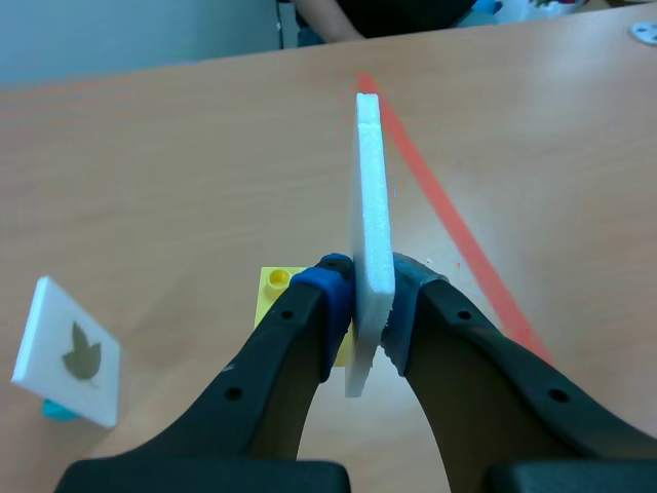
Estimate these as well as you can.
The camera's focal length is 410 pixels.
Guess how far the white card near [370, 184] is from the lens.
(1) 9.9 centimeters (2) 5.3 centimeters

(1)

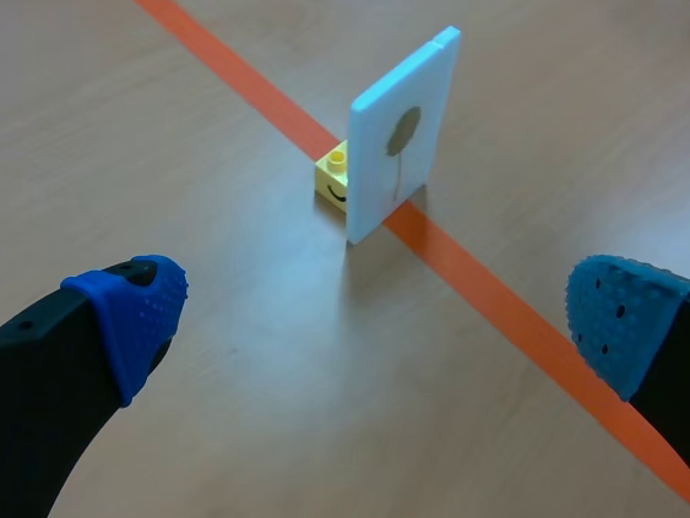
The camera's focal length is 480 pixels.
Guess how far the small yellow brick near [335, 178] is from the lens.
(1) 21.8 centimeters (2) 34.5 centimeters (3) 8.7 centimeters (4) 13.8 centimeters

(1)

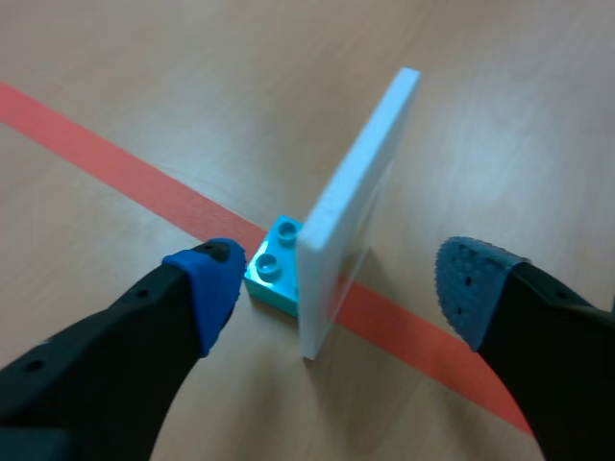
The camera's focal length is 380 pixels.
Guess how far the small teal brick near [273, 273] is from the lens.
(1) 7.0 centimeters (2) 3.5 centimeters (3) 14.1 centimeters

(3)

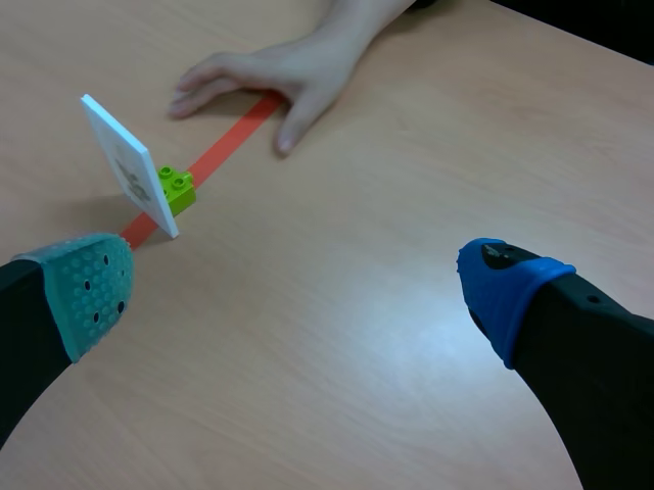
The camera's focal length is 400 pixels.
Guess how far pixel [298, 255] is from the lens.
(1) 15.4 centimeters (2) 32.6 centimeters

(2)

